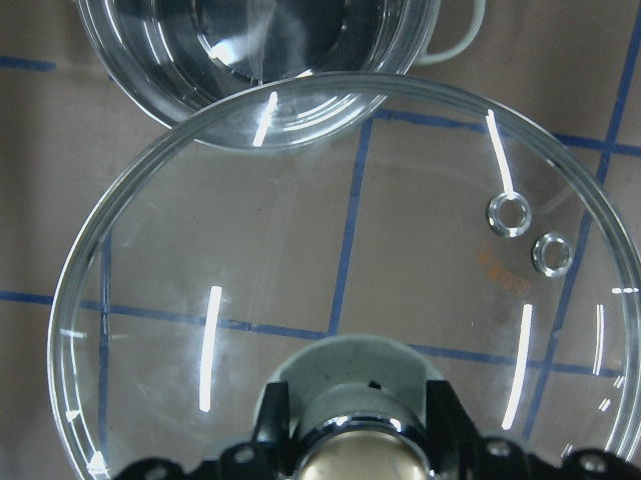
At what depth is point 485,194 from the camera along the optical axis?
1.475 feet

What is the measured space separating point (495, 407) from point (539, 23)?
1.281 ft

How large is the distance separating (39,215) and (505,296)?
484 mm

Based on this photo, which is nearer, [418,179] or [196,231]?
[196,231]

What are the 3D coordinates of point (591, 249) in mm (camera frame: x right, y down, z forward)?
(264, 9, 457)

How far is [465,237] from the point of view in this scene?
47.0 cm

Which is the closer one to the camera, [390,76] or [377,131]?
[390,76]

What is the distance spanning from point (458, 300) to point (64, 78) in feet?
1.462

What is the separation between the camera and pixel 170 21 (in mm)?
383

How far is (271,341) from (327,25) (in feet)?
0.980

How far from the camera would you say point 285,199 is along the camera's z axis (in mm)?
446

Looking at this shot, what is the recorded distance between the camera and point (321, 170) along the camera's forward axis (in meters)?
0.451

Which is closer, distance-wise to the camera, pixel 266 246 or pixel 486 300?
pixel 266 246

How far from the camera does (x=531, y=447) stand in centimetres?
52.6

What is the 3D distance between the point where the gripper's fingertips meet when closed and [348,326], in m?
0.334

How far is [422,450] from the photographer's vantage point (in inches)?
5.13

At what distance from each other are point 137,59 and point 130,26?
25 millimetres

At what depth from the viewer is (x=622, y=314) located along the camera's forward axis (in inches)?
7.82

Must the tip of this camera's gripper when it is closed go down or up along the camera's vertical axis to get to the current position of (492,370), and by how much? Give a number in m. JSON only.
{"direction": "down", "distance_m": 0.083}

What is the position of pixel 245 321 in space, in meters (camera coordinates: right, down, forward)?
(-0.075, 0.079, 0.453)

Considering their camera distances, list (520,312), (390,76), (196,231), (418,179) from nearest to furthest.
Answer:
(390,76), (196,231), (418,179), (520,312)

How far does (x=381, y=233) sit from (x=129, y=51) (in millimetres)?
274

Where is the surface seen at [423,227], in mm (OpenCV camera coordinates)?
(101, -13, 469)

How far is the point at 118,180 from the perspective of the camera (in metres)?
0.192

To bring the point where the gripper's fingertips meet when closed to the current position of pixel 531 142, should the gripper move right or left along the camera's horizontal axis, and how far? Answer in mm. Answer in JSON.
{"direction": "right", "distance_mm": 70}

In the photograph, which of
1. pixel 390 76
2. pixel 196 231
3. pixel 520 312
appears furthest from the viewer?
pixel 520 312

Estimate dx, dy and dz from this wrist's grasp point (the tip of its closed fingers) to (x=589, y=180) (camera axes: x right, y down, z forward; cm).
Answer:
(9.6, -8.2, 2.8)
